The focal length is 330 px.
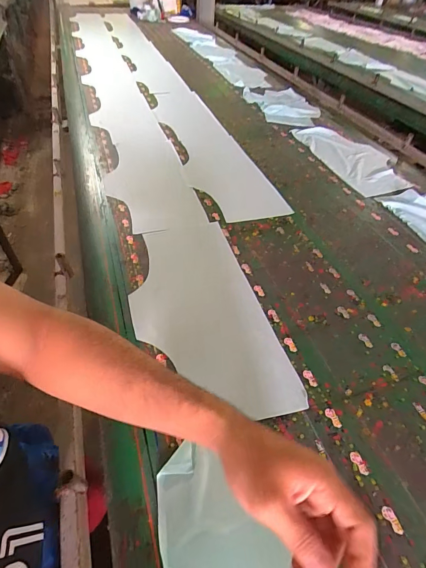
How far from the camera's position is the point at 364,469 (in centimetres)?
51.1

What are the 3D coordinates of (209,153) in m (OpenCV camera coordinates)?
(-0.012, -0.513, 1.302)

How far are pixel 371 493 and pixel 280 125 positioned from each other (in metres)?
1.492

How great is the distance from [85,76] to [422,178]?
2.129 m

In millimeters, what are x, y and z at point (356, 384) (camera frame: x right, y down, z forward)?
(265, 185, 612)

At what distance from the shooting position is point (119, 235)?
89.7 cm

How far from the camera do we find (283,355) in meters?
0.636

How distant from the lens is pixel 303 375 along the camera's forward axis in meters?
0.619

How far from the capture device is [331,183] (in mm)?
1155

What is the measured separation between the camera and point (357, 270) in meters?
0.834

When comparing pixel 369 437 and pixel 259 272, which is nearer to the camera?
pixel 369 437

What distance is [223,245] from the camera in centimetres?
83.9

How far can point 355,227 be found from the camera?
0.975 m

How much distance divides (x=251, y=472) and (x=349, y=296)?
0.590 meters

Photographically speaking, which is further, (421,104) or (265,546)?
(421,104)

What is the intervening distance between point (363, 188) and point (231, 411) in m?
1.085

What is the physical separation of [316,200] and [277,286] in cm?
43.6

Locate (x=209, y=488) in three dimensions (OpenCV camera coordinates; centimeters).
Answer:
(-0.6, 29.5, 47.8)

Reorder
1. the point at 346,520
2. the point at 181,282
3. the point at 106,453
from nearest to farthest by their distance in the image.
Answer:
the point at 346,520
the point at 106,453
the point at 181,282

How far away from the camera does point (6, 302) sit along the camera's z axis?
0.999ft

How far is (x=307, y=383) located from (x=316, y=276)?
0.296 metres

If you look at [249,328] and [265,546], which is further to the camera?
[249,328]

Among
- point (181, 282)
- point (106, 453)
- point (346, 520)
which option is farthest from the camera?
point (181, 282)
